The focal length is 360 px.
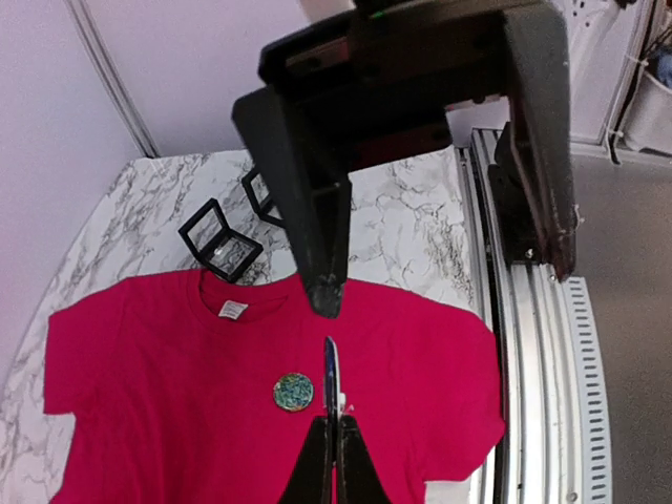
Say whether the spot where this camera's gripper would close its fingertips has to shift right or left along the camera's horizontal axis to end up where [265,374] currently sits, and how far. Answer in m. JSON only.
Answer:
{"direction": "left", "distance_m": 0.077}

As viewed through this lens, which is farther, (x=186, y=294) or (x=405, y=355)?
(x=186, y=294)

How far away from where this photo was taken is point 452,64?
4.08 inches

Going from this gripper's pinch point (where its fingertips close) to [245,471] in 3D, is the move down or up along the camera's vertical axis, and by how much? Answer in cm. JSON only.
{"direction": "down", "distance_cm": 18.1}

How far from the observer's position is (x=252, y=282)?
1.526 feet

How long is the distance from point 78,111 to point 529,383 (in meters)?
0.872

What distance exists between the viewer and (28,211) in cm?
47.2

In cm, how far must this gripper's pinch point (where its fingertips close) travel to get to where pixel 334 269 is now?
5.5

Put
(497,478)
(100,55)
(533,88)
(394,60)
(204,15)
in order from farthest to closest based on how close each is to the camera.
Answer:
(100,55) → (204,15) → (497,478) → (394,60) → (533,88)

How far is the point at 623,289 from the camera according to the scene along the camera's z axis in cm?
38.2

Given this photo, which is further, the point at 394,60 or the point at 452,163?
the point at 452,163

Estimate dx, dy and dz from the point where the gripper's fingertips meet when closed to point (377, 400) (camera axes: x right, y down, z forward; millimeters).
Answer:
(45, 107, 253)

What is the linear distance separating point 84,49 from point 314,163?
2.433 ft

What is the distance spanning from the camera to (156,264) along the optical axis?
20.16 inches

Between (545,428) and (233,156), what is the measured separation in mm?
657

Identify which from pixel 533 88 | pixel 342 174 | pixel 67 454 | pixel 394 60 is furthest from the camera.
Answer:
pixel 67 454

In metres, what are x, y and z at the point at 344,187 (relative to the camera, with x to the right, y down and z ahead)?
(0.005, -0.026, 0.155)

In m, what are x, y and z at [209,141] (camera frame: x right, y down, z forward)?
(-0.278, -0.237, 0.749)

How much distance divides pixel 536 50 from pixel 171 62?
28.06 inches

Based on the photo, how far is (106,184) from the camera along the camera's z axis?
0.664m

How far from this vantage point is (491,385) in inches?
13.55

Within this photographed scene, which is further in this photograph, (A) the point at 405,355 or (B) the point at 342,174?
(A) the point at 405,355

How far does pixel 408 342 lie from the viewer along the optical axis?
1.247ft

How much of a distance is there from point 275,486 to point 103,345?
31.3 cm

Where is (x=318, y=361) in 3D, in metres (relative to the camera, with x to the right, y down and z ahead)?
(-0.016, 0.127, 0.382)

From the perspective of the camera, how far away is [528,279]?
428 millimetres

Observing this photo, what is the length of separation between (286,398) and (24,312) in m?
0.510
